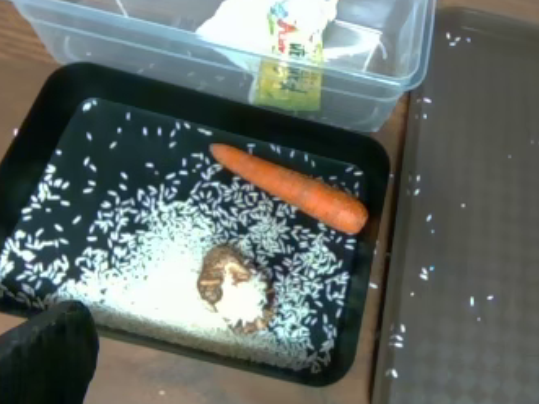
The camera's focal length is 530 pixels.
How far would the fingers have to move in a straight line to touch the small orange carrot, in cm?
=> 30.8cm.
